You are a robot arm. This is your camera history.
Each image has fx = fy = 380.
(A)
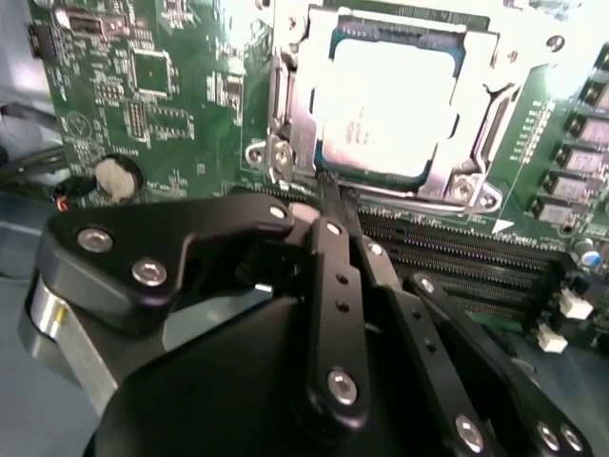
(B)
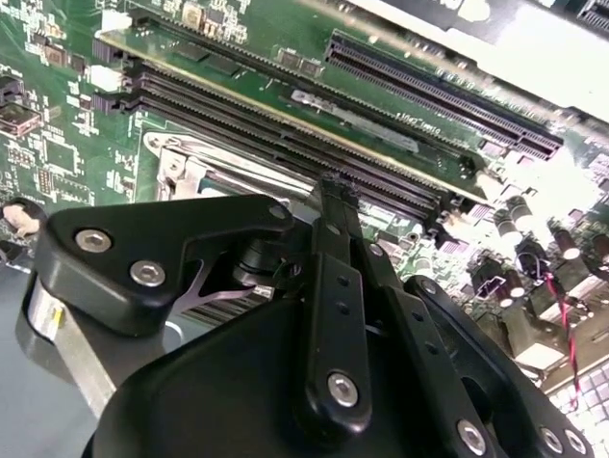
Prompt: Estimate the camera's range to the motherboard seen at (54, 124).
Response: 17.3 cm.

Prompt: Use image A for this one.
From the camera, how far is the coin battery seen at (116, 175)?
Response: 17.2 cm.

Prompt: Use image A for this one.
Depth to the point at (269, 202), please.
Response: 11.4 cm.

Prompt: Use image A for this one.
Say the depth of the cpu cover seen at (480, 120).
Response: 12.6 cm.

